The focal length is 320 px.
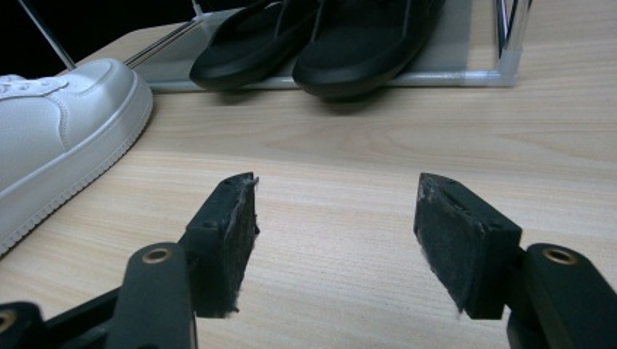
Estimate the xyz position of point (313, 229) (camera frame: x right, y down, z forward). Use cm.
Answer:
(0.3, 3.0, 17.5)

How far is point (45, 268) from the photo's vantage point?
203 millimetres

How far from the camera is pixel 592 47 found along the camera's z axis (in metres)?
0.24

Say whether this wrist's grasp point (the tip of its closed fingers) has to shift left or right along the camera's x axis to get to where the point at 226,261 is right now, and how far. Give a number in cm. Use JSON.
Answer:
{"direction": "left", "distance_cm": 2.7}

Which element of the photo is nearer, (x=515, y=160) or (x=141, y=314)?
(x=141, y=314)

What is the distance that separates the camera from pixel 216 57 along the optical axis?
0.972 feet

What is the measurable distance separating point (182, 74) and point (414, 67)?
267 mm

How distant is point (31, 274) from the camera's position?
0.20m

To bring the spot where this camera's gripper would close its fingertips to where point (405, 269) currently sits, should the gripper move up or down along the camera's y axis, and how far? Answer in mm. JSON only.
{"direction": "down", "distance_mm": 38}

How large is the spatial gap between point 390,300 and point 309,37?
0.28 metres

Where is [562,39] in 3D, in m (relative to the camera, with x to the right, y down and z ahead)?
(0.205, -0.108, 0.253)

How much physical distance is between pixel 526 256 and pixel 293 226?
0.13m

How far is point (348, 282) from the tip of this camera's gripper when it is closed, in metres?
0.06

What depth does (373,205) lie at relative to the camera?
0.580ft

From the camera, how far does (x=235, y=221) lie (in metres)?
0.08

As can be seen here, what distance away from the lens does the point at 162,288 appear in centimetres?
5.6

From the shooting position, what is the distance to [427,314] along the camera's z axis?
0.13 meters

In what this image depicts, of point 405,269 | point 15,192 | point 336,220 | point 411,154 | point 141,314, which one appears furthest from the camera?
point 15,192

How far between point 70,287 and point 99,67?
0.22m

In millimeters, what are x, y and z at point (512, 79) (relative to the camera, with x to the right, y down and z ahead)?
(144, -67, 220)

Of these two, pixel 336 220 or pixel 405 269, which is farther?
pixel 336 220

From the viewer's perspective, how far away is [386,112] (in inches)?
9.32

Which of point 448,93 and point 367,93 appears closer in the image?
point 448,93

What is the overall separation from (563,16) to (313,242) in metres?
0.30

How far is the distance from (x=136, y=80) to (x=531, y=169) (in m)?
0.34

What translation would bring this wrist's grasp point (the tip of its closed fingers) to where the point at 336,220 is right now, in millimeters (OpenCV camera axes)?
(7, 19, 63)

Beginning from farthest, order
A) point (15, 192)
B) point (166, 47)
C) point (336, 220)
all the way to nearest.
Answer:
point (166, 47), point (15, 192), point (336, 220)
